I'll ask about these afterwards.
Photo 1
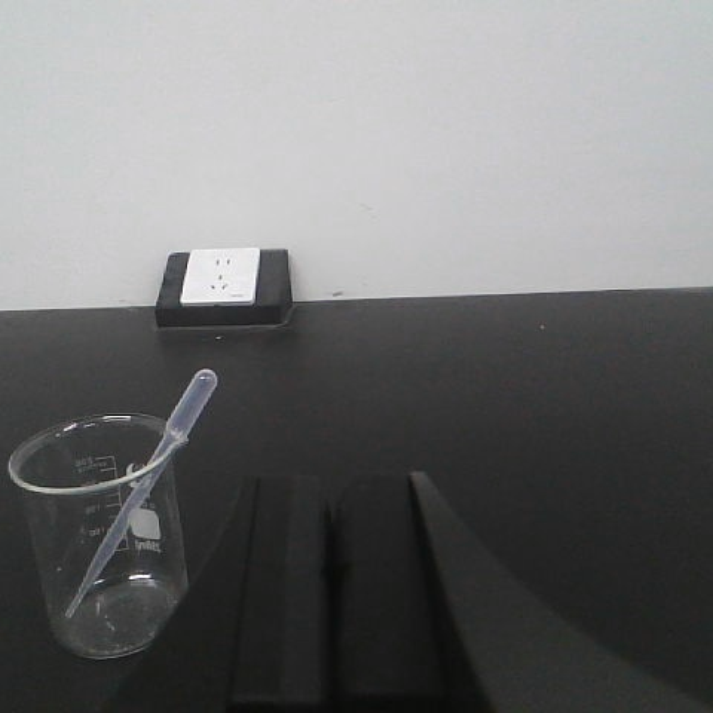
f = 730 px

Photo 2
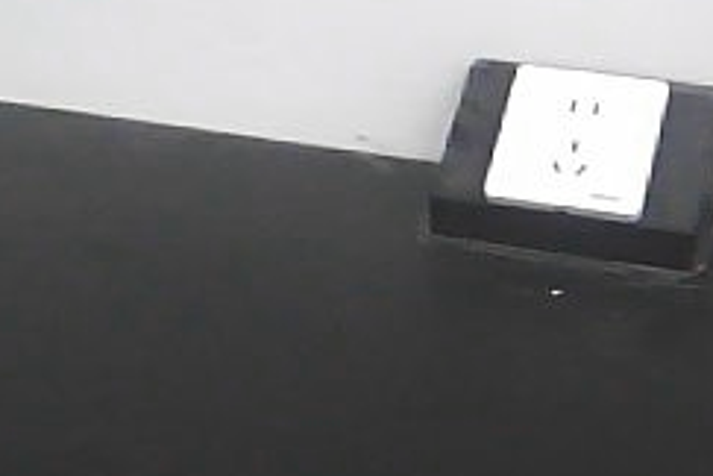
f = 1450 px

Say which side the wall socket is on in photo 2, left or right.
right

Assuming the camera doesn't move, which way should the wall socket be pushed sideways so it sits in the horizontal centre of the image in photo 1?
right

